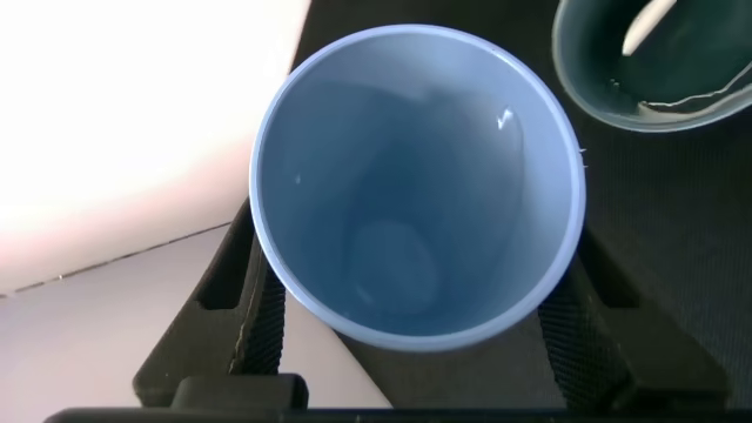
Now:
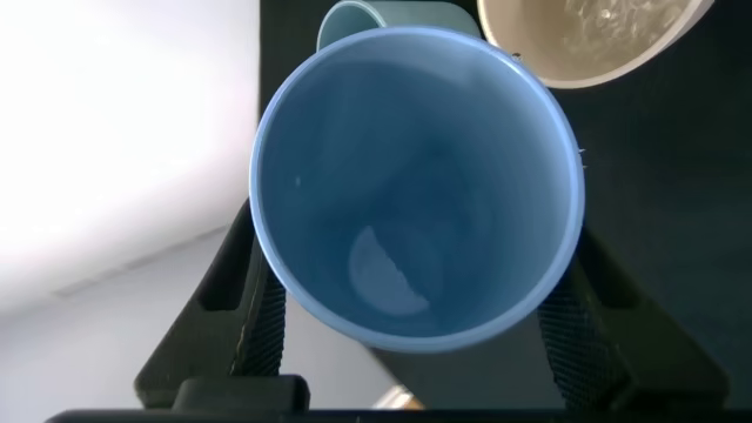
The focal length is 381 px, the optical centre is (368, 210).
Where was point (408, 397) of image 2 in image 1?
out of view
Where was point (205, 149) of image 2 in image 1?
[207, 129]
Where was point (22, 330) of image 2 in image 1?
out of view
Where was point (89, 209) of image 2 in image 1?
[29, 194]
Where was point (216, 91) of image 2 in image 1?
[241, 51]
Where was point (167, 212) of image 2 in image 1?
[140, 205]
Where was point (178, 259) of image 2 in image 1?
[145, 267]
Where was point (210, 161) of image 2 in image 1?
[211, 145]
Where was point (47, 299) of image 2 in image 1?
out of view
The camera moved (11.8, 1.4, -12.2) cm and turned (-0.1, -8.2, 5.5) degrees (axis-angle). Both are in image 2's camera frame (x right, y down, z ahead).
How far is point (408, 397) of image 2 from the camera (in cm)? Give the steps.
In image 1: out of view, so can't triangulate
Depth ~ 51.8 cm
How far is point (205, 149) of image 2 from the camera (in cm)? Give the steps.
In image 1: (207, 129)
Lens distortion: small
Corrected for the turn = (207, 129) rotated by (0.1, 8.2, -5.5) degrees = (261, 145)
Parallax in x = 261 - 205 = 56 px
Pixels from centre = 261 - 368 = -107 px
Depth = (focal length * move right - pixels from centre * move ahead) / parallax = (381 * 11.8 - (-107) * (-12.2)) / 56 = (4495.8 - 1305.4) / 56 = 3190.4 / 56 = 57.0 cm
